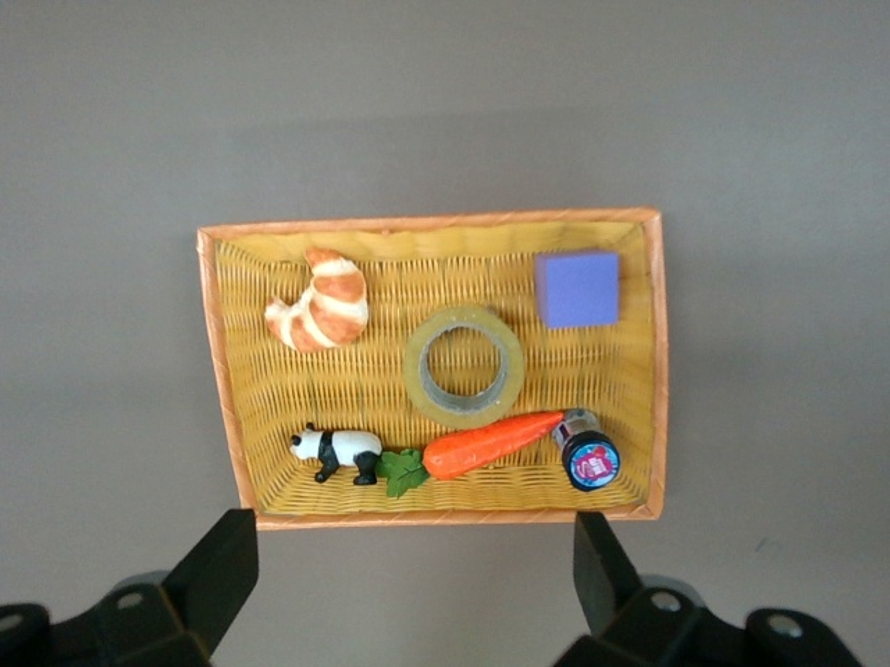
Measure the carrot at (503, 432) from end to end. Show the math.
True size ≈ 13.6 cm
Edge pixels: (425, 466), (555, 411)
Apparent size = sqrt((555 - 425)^2 + (466 - 411)^2) = 141 px
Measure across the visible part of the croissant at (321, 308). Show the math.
True size ≈ 9.5 cm
Edge pixels: (293, 348), (353, 264)
Apparent size = sqrt((353 - 293)^2 + (348 - 264)^2) = 103 px
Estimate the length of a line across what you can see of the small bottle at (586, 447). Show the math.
True size ≈ 4.4 cm
Edge pixels: (562, 458), (609, 439)
Apparent size = sqrt((609 - 562)^2 + (458 - 439)^2) = 51 px
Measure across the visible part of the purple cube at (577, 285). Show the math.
True size ≈ 6.2 cm
Edge pixels: (577, 252), (577, 325)
Apparent size = 325 - 252 = 73 px
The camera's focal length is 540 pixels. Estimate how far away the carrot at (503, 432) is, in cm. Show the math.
Depth = focal length * true size / apparent size = 540 * 13.6 / 141 = 52.1 cm
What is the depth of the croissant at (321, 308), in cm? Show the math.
Depth = focal length * true size / apparent size = 540 * 9.5 / 103 = 49.8 cm
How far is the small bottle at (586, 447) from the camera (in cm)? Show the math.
Depth = focal length * true size / apparent size = 540 * 4.4 / 51 = 46.6 cm
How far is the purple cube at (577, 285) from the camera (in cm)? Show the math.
Depth = focal length * true size / apparent size = 540 * 6.2 / 73 = 45.9 cm
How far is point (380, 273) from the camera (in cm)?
52.0
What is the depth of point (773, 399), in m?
0.540
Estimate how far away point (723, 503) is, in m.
0.563
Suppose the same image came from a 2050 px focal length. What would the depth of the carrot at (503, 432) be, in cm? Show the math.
Depth = focal length * true size / apparent size = 2050 * 13.6 / 141 = 197.7 cm
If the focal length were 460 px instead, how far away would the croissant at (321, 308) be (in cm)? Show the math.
Depth = focal length * true size / apparent size = 460 * 9.5 / 103 = 42.4 cm
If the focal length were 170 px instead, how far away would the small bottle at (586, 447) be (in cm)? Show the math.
Depth = focal length * true size / apparent size = 170 * 4.4 / 51 = 14.7 cm
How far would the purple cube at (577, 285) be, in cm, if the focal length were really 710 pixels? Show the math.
Depth = focal length * true size / apparent size = 710 * 6.2 / 73 = 60.3 cm
